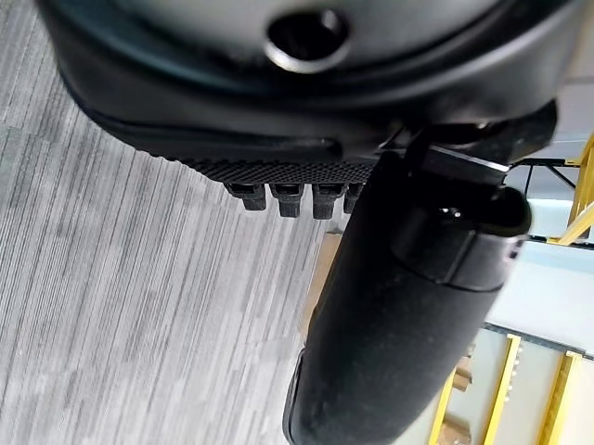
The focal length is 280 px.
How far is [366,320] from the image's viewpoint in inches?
2.71

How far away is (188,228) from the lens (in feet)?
2.560

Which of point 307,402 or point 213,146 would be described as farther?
point 307,402

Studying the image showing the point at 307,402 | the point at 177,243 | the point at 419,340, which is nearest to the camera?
the point at 419,340

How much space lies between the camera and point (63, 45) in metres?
0.048

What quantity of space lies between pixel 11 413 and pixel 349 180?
0.832m

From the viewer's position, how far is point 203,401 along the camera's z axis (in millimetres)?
994

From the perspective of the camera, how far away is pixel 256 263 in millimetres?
1055

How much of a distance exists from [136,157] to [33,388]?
520mm

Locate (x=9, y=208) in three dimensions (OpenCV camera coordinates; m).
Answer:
(-0.504, -0.043, 0.465)

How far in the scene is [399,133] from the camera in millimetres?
60

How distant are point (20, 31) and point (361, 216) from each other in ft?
2.186

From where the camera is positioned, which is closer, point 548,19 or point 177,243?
point 548,19

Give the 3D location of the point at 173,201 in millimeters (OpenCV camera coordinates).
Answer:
(-352, -82, 721)

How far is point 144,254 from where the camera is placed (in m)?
0.693

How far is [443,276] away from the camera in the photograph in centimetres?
5.9

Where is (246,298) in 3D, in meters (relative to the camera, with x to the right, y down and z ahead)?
(-0.240, 0.246, 1.056)

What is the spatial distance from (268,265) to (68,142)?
0.728 metres

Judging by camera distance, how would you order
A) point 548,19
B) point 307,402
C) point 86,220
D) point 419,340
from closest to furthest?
point 548,19 → point 419,340 → point 307,402 → point 86,220

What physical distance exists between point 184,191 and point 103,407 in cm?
58.6

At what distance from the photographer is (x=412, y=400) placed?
0.075 meters

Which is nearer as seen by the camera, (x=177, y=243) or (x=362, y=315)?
(x=362, y=315)

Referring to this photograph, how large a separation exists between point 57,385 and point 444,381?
0.836m
